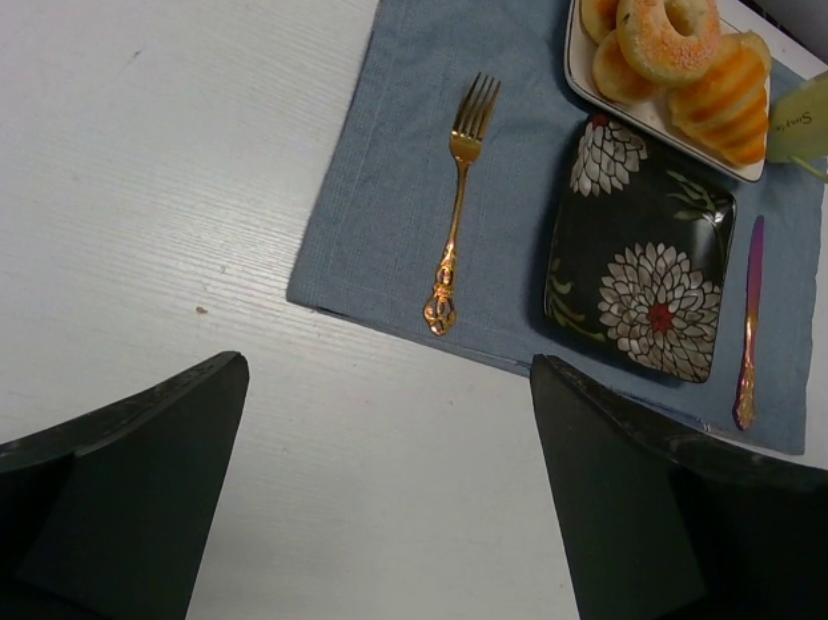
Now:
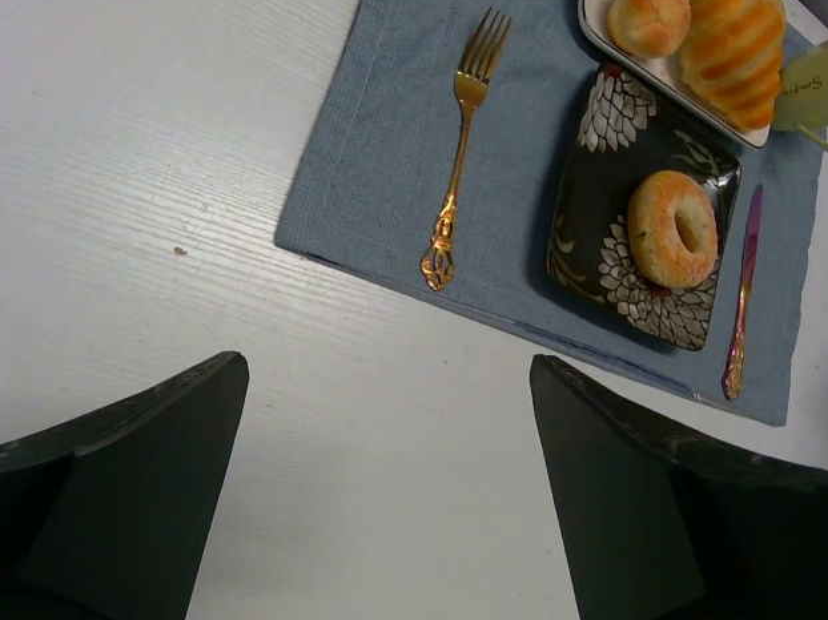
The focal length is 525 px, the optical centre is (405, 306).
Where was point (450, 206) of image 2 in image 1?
[450, 256]
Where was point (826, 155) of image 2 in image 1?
[825, 185]
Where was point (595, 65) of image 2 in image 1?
[584, 116]
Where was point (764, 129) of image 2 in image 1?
[758, 164]
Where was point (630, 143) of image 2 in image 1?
[623, 185]
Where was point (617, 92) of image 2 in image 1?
[606, 139]
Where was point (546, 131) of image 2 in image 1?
[540, 179]
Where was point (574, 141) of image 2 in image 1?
[567, 188]
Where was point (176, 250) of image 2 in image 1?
[198, 310]
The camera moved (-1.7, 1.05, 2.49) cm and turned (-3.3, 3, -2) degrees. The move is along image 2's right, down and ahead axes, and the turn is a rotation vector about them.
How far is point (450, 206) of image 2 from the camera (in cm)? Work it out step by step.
Same point in image 1: (450, 256)
Lens distortion: small
Without the rotation = (450, 256) rotated by (3.3, -3, 2) degrees = (425, 227)
Disparity in x = 425 - 450 = -25 px
Pixels from centre = 425 - 405 = 20 px
Depth = (focal length * move right - pixels from centre * move ahead) / disparity = (525 * (-1.7) - 20 * 2.49) / (-25) = (-892.5 - 49.8) / (-25) = -942.3 / (-25) = 37.7 cm
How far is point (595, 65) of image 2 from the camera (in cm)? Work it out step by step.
Same point in image 1: (584, 116)
Lens distortion: small
Without the rotation = (584, 116) rotated by (3.3, -3, 2) degrees = (564, 91)
Disparity in x = 564 - 595 = -31 px
Pixels from centre = 564 - 405 = 159 px
Depth = (focal length * move right - pixels from centre * move ahead) / disparity = (525 * (-1.7) - 159 * 2.49) / (-31) = (-892.5 - 395.91) / (-31) = -1288.41 / (-31) = 41.6 cm
